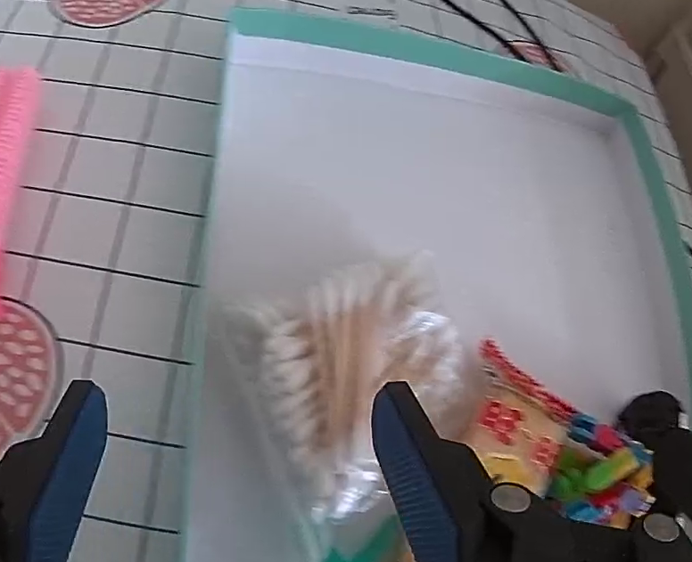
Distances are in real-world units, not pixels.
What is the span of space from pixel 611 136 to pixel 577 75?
6.2cm

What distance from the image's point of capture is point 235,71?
0.770ft

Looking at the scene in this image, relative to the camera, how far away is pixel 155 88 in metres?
0.224

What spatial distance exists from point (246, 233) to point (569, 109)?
0.198 metres

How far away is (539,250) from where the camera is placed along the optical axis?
24.6cm

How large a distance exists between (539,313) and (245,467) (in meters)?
0.141

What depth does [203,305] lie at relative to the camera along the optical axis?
17.1 cm

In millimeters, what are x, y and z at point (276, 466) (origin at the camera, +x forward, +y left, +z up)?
(155, 19, -55)

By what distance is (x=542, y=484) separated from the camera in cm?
17.5

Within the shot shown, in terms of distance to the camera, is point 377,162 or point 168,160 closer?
point 168,160

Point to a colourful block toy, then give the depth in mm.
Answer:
(600, 468), 175 mm

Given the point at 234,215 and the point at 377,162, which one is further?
the point at 377,162

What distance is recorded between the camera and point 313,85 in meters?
0.244

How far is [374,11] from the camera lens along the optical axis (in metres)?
0.290

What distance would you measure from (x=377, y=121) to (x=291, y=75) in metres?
0.046

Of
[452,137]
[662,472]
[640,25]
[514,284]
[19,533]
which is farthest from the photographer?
[640,25]

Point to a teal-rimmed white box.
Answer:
[426,53]

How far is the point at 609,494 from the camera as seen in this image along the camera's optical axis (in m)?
0.173

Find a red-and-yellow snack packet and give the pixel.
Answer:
(510, 415)

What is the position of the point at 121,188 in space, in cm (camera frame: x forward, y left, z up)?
(20.0, 8.7, 3.6)
